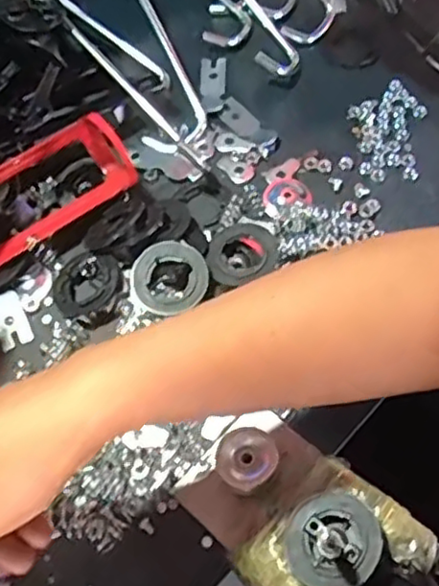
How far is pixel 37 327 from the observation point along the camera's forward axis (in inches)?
17.75

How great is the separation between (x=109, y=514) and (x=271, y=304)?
0.567 ft

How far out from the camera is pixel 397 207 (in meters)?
0.46

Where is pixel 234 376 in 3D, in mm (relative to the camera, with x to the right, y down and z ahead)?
(7, 36, 287)

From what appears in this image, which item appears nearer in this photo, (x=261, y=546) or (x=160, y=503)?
(x=261, y=546)

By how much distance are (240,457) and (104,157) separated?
24.2 centimetres

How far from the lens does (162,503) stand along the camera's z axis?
0.38 m

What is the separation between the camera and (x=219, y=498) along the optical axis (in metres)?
0.38

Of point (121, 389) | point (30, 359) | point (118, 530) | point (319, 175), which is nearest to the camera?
point (121, 389)

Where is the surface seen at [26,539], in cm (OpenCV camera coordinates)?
(-8.6, 11.1, 30.4)

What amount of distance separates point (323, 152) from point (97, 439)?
303 millimetres

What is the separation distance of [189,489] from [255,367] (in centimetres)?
12.8

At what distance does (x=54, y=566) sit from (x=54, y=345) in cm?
13.5

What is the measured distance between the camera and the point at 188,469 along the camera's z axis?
0.39 meters

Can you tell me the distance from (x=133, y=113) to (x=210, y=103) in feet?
0.20

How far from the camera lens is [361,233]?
453mm

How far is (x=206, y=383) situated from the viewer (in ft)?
0.93

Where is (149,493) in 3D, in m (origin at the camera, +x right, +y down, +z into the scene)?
(-0.040, 0.116, 0.384)

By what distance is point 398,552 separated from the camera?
32.5cm

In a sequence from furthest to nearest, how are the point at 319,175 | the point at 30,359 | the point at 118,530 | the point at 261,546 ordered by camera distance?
1. the point at 319,175
2. the point at 30,359
3. the point at 118,530
4. the point at 261,546

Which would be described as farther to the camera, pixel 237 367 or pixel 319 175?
pixel 319 175

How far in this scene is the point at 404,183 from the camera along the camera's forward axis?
47.2 centimetres
